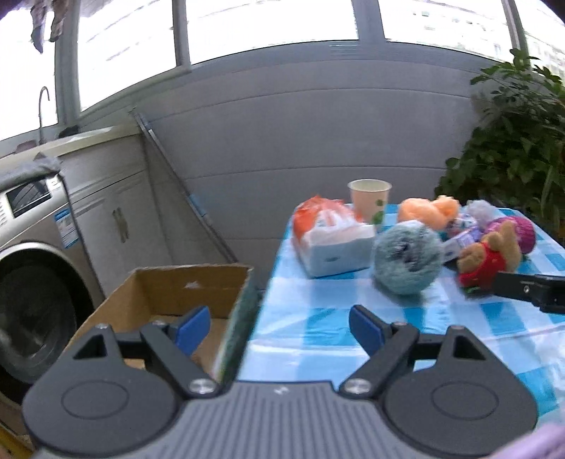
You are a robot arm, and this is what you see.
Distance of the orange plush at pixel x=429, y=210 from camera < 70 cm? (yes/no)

Yes.

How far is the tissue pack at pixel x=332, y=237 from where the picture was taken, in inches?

Roughly 12.5 in.

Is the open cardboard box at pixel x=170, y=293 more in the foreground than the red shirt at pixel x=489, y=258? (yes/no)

No.

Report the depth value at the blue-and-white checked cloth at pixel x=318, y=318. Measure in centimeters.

Roughly 27.8 cm.

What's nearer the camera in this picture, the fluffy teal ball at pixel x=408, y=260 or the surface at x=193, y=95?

The fluffy teal ball at pixel x=408, y=260.

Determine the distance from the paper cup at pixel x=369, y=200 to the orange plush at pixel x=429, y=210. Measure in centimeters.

Roughly 9.8 cm.

